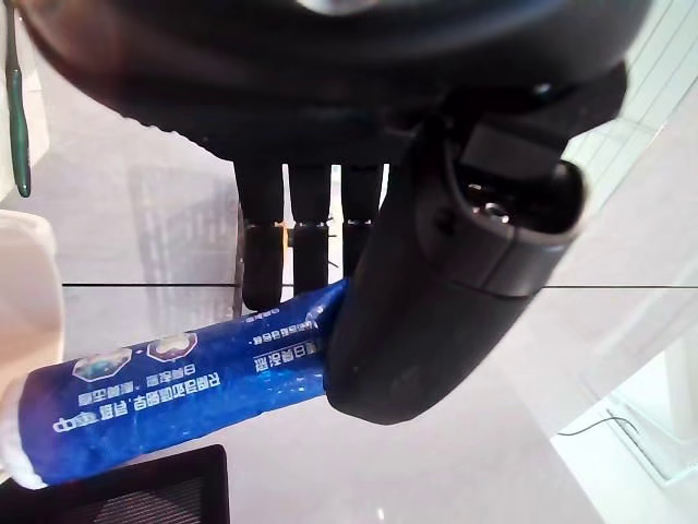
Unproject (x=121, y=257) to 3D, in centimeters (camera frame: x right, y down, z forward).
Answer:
(-29.1, -2.1, 42.4)

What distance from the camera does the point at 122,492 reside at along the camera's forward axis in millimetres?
414

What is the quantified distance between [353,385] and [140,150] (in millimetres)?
385

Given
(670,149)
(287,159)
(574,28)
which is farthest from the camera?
(670,149)

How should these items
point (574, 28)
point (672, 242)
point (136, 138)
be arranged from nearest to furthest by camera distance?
point (574, 28), point (136, 138), point (672, 242)

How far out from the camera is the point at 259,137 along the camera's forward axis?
67 mm

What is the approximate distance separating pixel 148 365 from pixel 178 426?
19 millimetres

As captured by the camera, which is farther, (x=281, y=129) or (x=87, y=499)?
(x=87, y=499)

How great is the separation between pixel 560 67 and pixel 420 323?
0.152 feet

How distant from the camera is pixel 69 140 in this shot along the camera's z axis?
328 millimetres

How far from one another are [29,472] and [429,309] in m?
0.109

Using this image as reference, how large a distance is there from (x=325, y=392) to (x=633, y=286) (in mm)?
1089

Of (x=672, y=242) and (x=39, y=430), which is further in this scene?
(x=672, y=242)

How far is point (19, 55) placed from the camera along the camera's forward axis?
10.57 inches

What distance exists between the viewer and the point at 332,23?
4.0 cm

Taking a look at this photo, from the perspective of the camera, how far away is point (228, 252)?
1.529 ft

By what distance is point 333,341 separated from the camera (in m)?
0.088

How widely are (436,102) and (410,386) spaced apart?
0.060 meters

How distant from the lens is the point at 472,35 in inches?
1.62

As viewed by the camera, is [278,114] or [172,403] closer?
[278,114]

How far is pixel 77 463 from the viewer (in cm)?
8.5

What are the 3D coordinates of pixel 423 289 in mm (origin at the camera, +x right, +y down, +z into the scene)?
(14, 3, 63)

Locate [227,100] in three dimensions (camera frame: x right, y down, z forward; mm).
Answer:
(-19, -26, 50)
